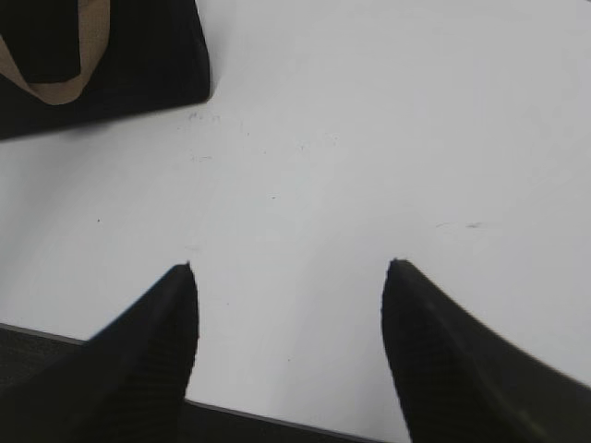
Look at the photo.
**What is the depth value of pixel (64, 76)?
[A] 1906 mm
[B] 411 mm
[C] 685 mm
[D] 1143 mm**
B

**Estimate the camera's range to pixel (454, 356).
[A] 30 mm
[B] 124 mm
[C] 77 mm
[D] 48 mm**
C

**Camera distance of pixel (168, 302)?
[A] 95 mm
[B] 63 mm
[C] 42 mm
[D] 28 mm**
A

